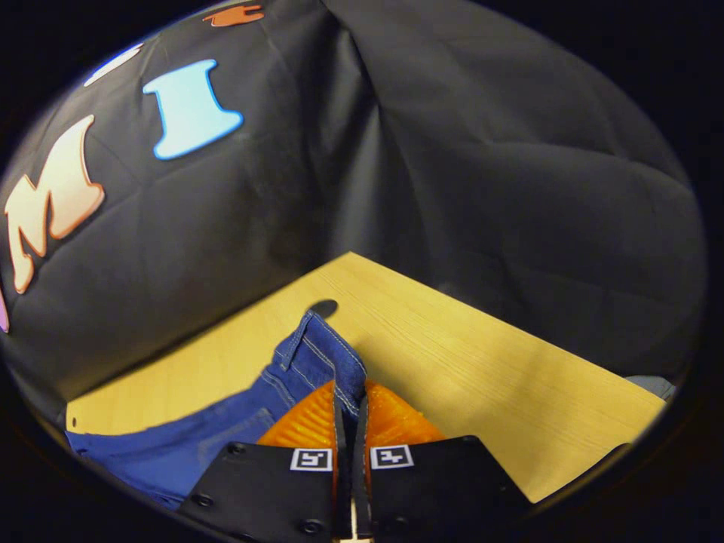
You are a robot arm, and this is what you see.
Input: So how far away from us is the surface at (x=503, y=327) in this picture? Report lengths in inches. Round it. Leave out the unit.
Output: 9
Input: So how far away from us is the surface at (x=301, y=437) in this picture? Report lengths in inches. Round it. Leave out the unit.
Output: 3
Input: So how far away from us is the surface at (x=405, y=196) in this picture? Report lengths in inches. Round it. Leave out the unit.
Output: 25
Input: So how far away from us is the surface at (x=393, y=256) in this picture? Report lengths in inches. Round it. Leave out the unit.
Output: 26
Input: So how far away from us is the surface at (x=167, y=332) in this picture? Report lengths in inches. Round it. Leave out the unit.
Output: 13
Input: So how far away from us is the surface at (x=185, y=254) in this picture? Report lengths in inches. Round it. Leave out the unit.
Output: 13
